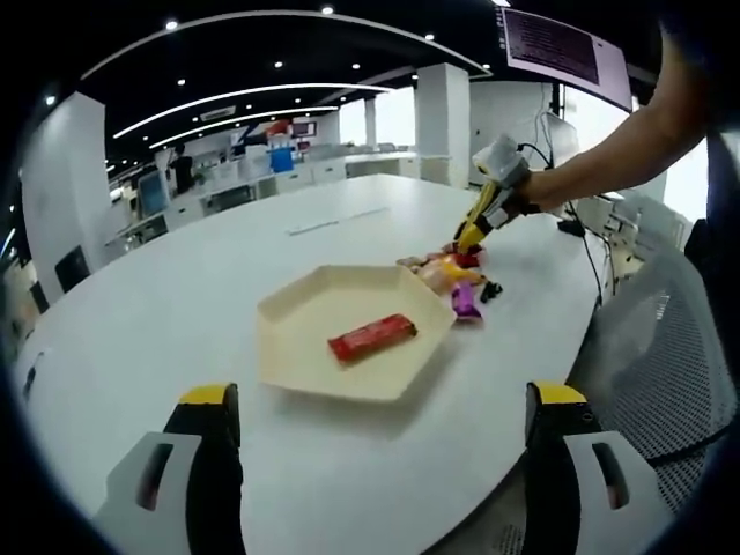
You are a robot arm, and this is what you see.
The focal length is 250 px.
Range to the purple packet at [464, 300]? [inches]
Roughly 11.2 inches.

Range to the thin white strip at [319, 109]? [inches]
Roughly 220.9 inches.

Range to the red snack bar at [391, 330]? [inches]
Roughly 9.7 inches.

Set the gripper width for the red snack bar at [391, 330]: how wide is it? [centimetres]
Approximately 2.9 centimetres.

